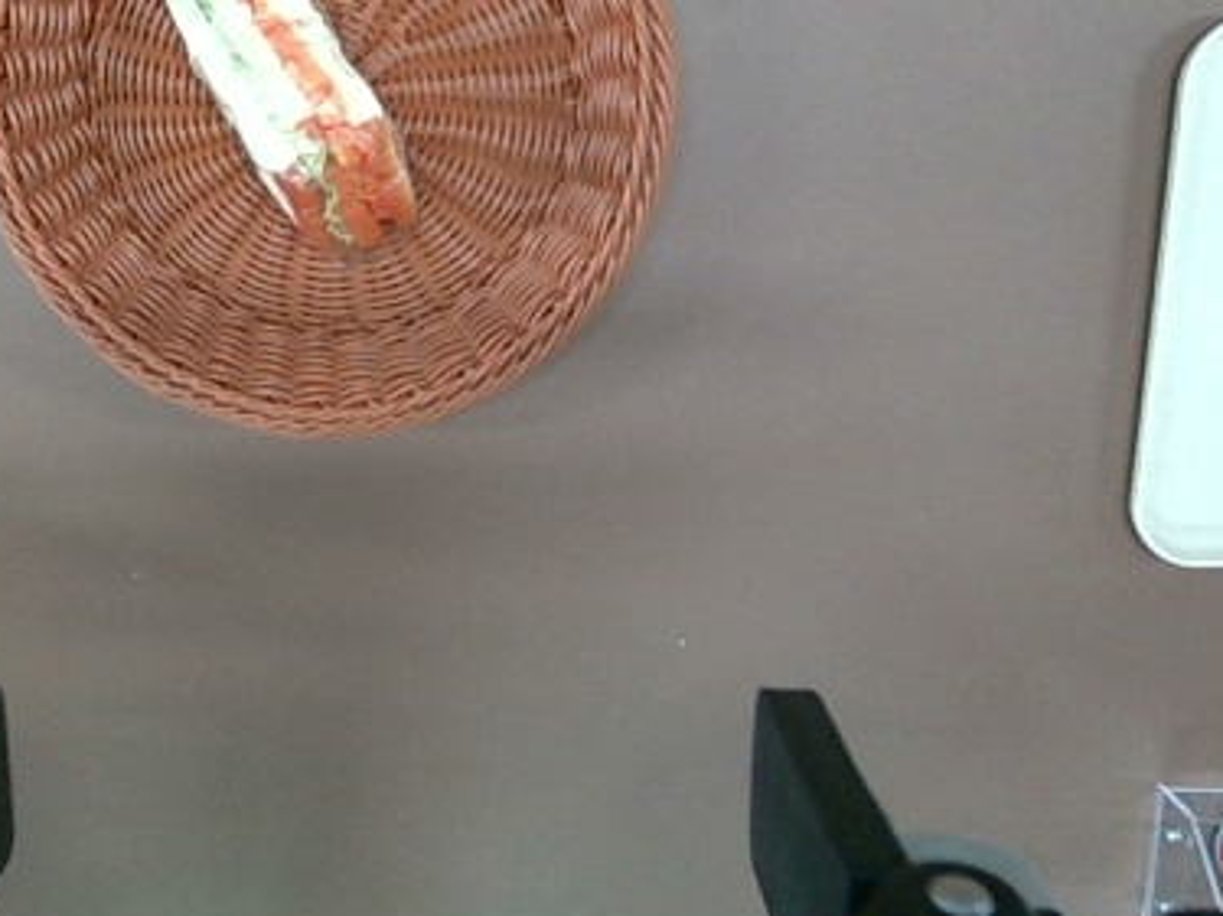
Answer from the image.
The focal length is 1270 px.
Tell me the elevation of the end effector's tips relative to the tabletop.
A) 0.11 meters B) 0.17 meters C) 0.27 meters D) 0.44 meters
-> D
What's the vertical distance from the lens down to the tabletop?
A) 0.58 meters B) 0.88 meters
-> A
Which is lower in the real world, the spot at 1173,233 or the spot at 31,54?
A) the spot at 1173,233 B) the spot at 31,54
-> A
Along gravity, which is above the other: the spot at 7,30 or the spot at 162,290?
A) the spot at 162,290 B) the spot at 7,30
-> B
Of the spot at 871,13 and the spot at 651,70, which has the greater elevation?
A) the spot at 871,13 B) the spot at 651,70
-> B
